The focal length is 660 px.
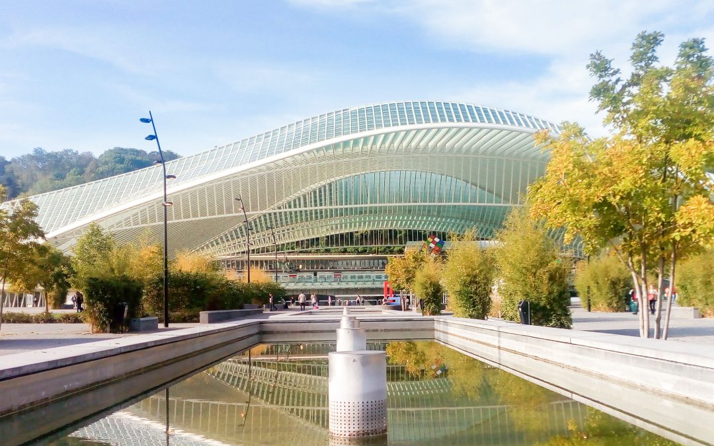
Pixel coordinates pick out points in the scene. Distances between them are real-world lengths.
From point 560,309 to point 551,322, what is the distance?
1.80 ft

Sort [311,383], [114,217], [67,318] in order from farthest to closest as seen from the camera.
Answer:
[114,217] → [67,318] → [311,383]

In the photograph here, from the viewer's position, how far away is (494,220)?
7900 cm

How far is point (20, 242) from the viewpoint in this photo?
24.8m

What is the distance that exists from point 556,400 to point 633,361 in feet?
6.26

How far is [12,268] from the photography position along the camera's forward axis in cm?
2312

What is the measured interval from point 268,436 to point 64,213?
196 ft

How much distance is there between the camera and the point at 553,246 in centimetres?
2341

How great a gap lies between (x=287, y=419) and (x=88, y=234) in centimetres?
4493

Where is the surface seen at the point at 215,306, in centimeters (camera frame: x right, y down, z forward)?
(-816, 481, 3841)

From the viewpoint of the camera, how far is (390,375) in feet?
48.0

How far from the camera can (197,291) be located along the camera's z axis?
34.5 metres

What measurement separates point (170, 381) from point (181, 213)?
177 feet

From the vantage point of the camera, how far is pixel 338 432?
8.20 m

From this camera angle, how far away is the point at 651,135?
16.0 meters

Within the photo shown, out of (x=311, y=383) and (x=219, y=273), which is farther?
(x=219, y=273)

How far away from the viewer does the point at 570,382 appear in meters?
13.0

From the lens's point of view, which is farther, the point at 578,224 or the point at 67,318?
the point at 67,318

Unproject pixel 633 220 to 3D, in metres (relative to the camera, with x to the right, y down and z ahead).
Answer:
(6.71, -0.06, 16.16)

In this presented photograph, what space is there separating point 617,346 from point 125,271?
2012 centimetres

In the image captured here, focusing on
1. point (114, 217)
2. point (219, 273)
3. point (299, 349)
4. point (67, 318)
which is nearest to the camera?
point (299, 349)

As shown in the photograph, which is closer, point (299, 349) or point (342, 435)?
point (342, 435)

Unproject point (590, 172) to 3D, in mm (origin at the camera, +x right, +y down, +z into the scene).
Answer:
(5647, -1214, 16062)
